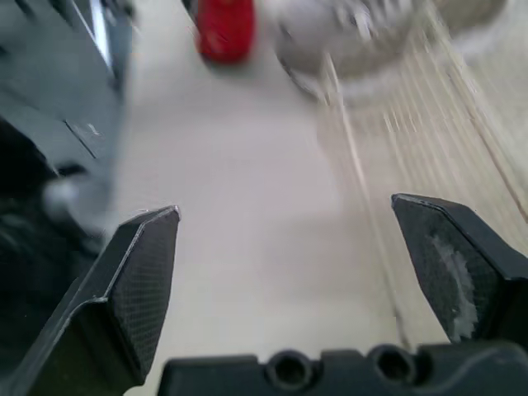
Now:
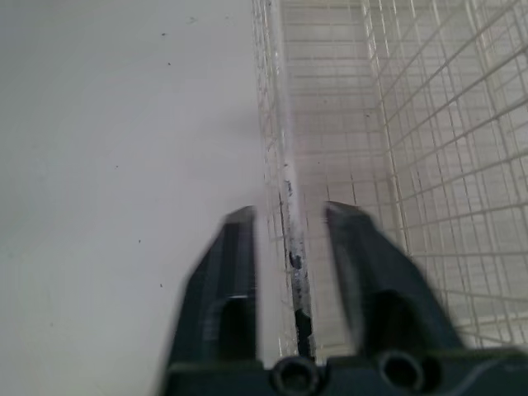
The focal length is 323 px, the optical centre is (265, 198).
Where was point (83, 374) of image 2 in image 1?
hidden
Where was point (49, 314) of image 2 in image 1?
[172, 334]
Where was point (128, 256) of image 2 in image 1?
[221, 297]
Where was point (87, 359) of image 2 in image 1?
hidden
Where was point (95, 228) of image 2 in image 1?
[201, 279]
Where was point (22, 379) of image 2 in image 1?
[156, 376]
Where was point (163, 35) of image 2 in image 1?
[241, 164]
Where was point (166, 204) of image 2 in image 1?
[244, 263]
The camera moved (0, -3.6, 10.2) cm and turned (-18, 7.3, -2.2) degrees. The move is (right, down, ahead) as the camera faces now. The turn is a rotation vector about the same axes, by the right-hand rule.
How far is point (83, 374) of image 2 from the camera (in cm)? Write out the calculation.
Match in image 1: hidden, so can't triangulate
Estimated depth ~ 15.7 cm
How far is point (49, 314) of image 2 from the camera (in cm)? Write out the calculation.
Match in image 1: (172, 334)
Lens distortion: small
Corrected for the turn = (172, 334) rotated by (18, -7.3, 2.2) degrees = (131, 224)
Parallax in y = 224 - 314 = -90 px
Pixels from centre = 224 - 198 = 26 px
Depth = (focal length * move down - pixels from centre * move ahead) / parallax = (323 * (-3.6) - 26 * 10.2) / (-90) = (-1162.8 - 265.2) / (-90) = -1428 / (-90) = 15.9 cm
